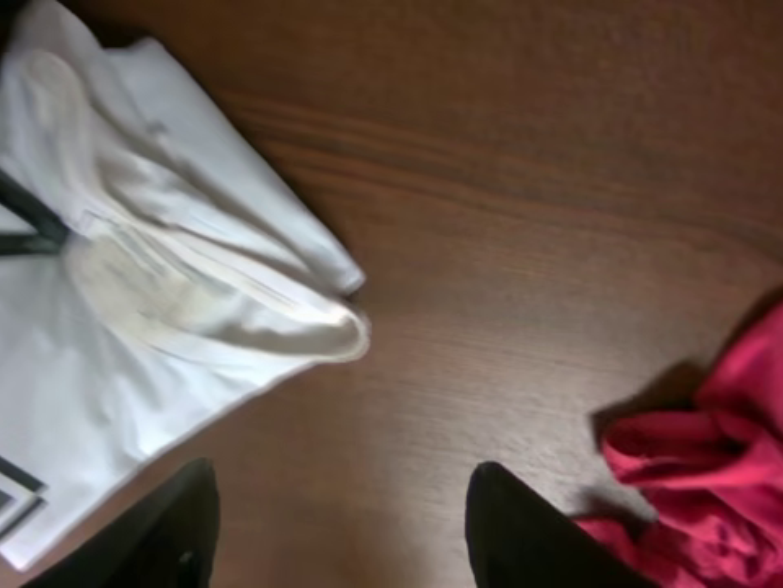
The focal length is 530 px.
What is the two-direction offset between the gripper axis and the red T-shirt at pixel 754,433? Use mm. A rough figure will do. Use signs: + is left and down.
(-205, 101)

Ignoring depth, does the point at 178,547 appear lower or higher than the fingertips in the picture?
lower

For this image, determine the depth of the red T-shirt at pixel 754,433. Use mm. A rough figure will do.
260

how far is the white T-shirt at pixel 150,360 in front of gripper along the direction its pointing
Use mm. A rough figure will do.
163

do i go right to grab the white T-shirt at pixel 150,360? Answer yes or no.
no

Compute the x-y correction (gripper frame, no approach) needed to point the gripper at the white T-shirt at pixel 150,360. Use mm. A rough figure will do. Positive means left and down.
(100, 75)

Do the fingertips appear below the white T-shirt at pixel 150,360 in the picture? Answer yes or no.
yes

